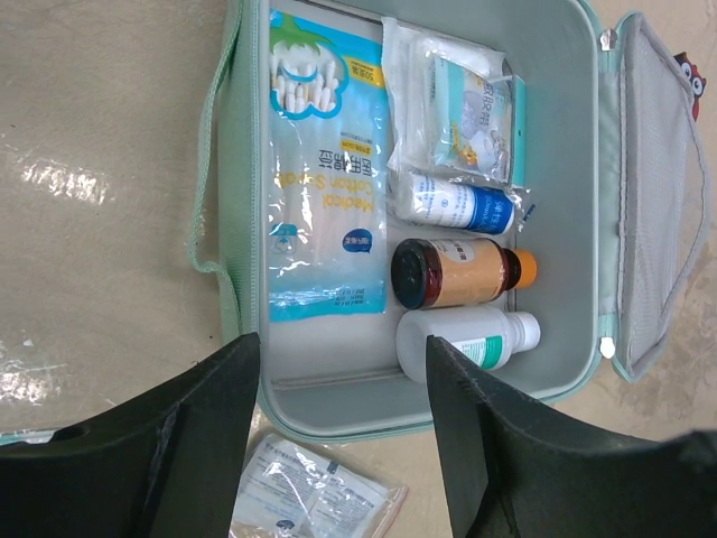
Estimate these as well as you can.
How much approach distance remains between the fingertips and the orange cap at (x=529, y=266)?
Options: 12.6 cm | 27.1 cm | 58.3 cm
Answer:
12.6 cm
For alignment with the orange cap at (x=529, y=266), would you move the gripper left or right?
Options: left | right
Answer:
right
